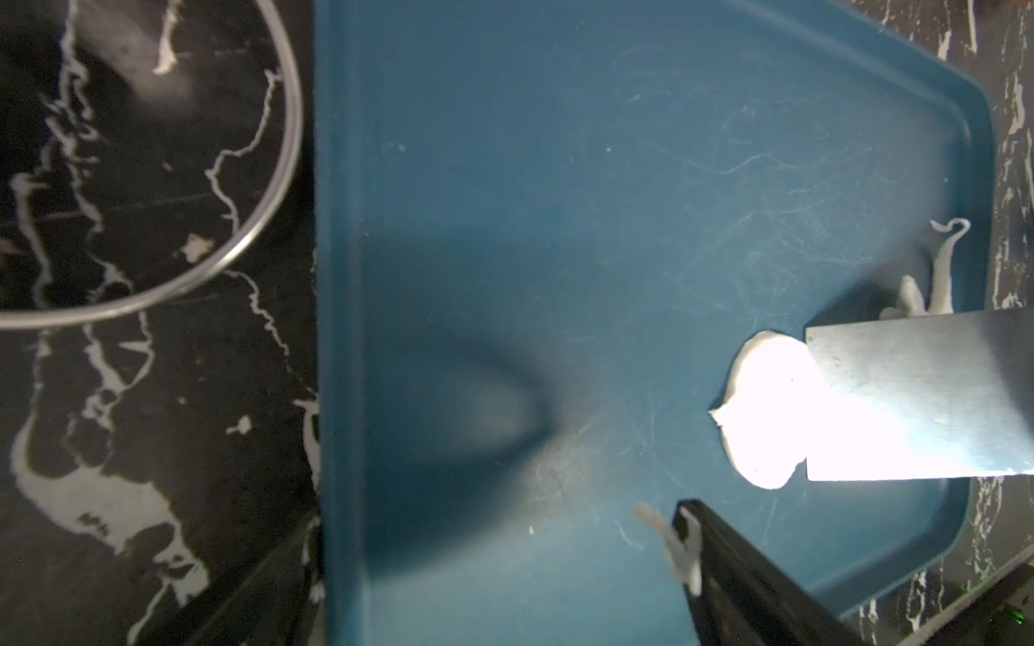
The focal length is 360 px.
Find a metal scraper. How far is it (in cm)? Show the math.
Pixel: (931, 380)
Endpoints: (918, 317), (923, 477)
Apparent size = √((923 − 918)² + (477 − 317)²) = 160 px
True size ≈ 6.8 cm
Depth = focal length × true size / apparent size = 360 × 6.8 / 160 = 15.3 cm
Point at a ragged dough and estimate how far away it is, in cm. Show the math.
Pixel: (770, 413)
Endpoints: (738, 472), (803, 342)
Apparent size = √((803 − 738)² + (472 − 342)²) = 145 px
True size ≈ 6.1 cm
Depth = focal length × true size / apparent size = 360 × 6.1 / 145 = 15.1 cm
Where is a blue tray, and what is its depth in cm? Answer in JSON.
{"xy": [612, 184], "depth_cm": 12.3}
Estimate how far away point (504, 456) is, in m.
0.114
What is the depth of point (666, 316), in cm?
13.5
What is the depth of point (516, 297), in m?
0.113
